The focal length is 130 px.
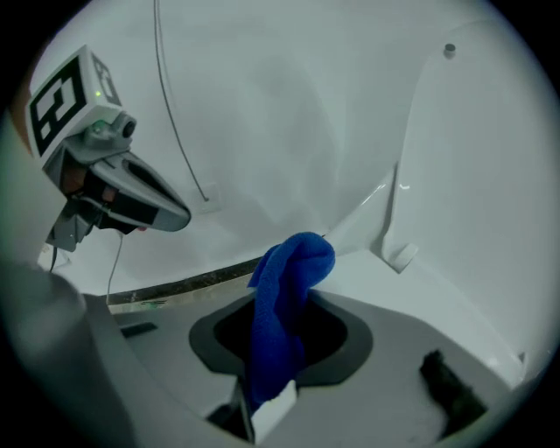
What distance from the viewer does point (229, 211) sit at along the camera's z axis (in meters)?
0.47

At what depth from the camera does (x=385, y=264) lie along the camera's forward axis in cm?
12.6

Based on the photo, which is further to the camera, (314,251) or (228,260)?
(228,260)

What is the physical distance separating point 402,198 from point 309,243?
0.479 ft

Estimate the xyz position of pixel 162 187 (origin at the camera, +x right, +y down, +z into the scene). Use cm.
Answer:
(-13.7, -4.1, 12.0)

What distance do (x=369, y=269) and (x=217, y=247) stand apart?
53.4cm

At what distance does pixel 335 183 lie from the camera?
0.62 meters

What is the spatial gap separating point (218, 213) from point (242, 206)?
0.309 ft

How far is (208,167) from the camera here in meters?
0.37

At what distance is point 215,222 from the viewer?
465mm

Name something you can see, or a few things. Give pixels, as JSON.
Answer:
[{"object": "blue cloth", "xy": [284, 298]}]

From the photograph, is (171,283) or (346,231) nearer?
(346,231)

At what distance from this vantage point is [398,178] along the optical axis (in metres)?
0.13

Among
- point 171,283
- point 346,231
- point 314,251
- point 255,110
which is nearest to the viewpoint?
point 314,251

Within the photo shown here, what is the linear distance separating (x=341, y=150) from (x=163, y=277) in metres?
0.99

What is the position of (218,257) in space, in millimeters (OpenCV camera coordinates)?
(-277, 151, 540)

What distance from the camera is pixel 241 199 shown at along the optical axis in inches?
18.53

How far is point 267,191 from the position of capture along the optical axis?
0.50 meters
